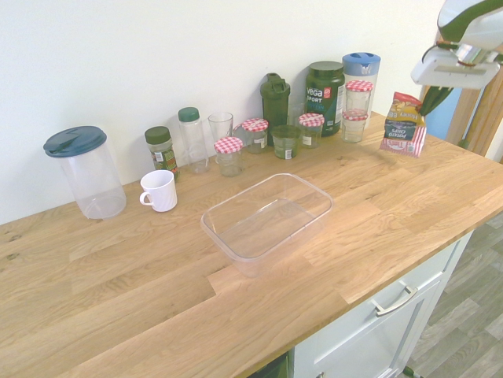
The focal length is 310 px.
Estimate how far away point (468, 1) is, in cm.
53.6
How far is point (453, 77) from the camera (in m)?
0.736
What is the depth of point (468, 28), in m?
0.550
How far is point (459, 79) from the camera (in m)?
0.742
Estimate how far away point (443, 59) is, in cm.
69.6
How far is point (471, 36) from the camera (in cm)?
56.6
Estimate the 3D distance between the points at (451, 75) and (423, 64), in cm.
7.9
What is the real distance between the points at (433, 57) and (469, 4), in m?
0.174
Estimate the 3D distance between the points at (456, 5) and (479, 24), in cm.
6.1
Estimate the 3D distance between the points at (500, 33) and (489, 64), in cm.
17.3
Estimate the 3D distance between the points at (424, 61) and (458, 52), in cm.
6.9
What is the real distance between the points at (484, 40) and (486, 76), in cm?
22.5
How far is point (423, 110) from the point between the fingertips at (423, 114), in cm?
1.8
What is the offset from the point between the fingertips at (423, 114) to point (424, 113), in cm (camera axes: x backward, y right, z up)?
1.7, -0.5, -0.2
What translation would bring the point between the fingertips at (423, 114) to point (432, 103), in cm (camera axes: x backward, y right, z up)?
4.4, 0.0, 1.8
